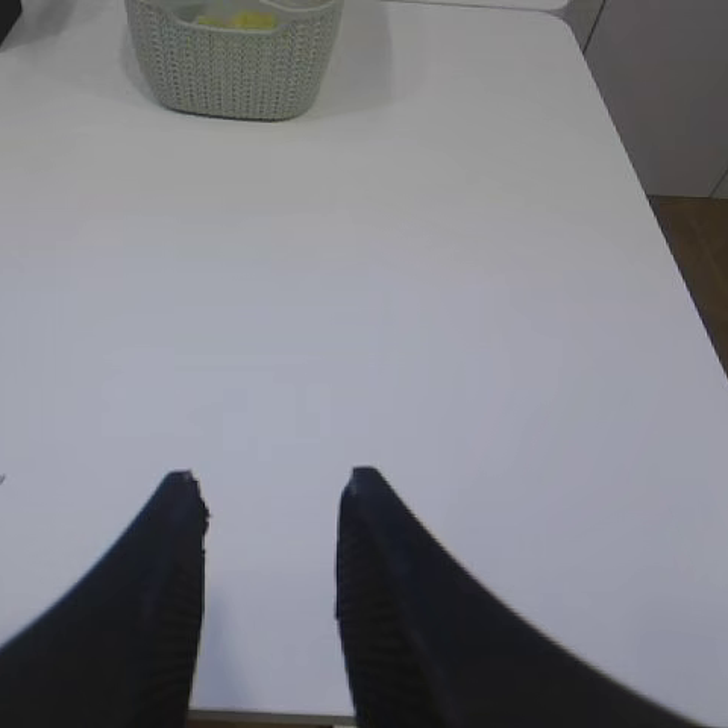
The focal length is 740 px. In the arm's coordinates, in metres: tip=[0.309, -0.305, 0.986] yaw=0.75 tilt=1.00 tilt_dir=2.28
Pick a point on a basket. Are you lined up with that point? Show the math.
Basket: pixel (202, 69)
Where the gripper would land if lowered vertically: (224, 687)
Error right in the picture ≈ -0.022 m
Error up in the picture ≈ 0.388 m
Picture right, in the arm's axes = (cos(yaw), sin(yaw)) = (cos(0.75), sin(0.75)) = (0.732, 0.682)
Picture up, in the arm's axes = (-sin(yaw), cos(yaw)) = (-0.682, 0.732)
Move = error right * picture right + error up * picture up = -0.022 * (0.732, 0.682) + 0.388 * (-0.682, 0.732) = (-0.281, 0.269) m
Goal = tip + move = (0.309, -0.305) + (-0.281, 0.269) = (0.028, -0.036) m
Distance to move = sqrt((-0.281)^2 + 0.269^2) = 0.389 m
Lined up (within 0.02 m)? 0.389 >= 0.02, so no
